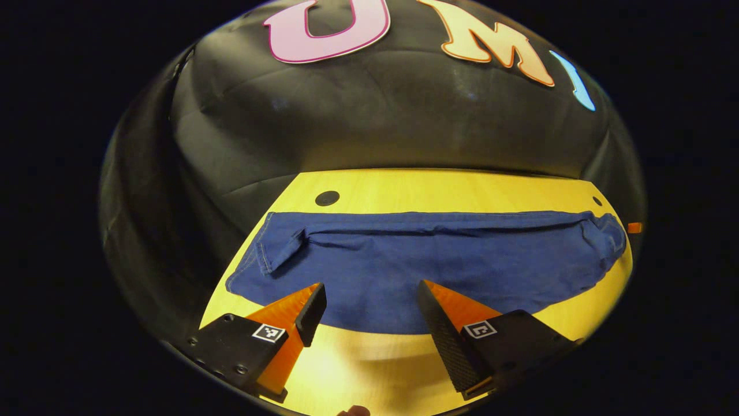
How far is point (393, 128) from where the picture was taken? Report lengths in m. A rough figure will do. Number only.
0.37
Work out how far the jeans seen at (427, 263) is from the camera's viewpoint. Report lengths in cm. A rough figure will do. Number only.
25
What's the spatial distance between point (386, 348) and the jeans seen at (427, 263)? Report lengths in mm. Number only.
147
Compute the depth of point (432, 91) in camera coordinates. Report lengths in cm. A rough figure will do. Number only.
27
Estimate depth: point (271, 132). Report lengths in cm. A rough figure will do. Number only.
40
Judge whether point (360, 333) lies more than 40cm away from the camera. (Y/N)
N
